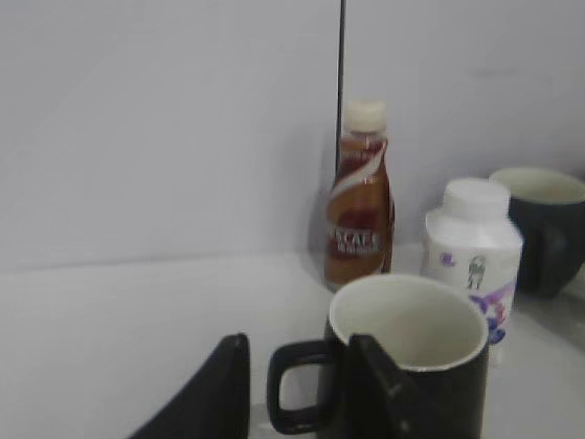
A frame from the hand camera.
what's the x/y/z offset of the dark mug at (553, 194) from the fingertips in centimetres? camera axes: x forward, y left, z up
32.2, -22.6, 6.6

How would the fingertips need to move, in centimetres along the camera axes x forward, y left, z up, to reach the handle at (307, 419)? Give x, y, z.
16.1, -1.0, -6.9

